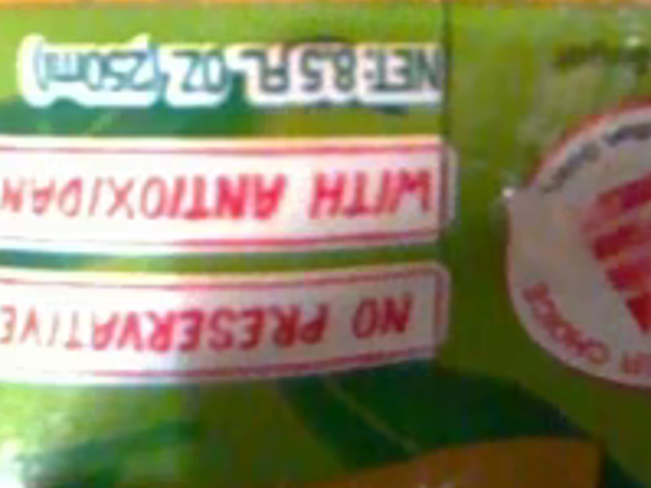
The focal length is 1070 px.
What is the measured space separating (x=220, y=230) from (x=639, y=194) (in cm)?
2.1

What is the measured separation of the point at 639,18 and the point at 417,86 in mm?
11

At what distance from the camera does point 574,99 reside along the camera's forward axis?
2.03 inches

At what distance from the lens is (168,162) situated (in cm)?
5.3

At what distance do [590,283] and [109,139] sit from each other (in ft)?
0.083

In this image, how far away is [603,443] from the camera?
0.189ft

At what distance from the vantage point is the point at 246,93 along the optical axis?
52mm

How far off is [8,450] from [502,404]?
0.085 ft

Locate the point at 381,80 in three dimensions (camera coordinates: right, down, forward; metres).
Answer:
(0.003, -0.008, 0.051)

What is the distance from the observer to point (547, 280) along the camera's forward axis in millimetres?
55

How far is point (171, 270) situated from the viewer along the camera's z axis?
0.055 metres

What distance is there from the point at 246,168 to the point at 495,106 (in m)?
0.013

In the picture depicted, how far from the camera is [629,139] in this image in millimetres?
52

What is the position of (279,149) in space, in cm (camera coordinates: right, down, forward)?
(-0.2, -0.5, 5.3)

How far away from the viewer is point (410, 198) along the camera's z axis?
53 millimetres

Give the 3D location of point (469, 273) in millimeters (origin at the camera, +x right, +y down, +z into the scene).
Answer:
(8, 1, 55)

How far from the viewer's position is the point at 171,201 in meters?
0.054
